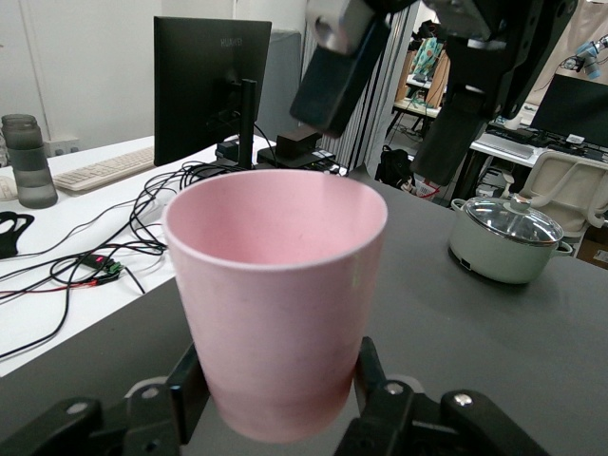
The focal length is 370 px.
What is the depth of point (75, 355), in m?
0.574
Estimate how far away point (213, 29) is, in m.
0.857
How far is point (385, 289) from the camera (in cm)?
83.8
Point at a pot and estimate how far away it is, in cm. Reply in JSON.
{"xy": [503, 239], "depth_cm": 85.8}
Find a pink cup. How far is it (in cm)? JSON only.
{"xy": [275, 247], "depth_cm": 15.9}
